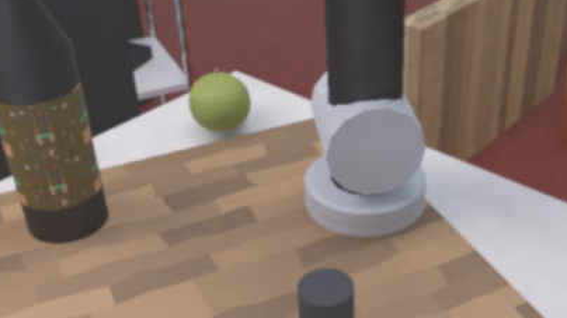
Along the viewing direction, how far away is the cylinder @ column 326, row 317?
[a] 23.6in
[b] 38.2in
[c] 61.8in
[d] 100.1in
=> [a]
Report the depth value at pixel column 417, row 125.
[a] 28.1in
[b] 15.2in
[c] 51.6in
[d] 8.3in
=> [a]
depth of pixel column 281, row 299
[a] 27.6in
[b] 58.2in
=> [a]
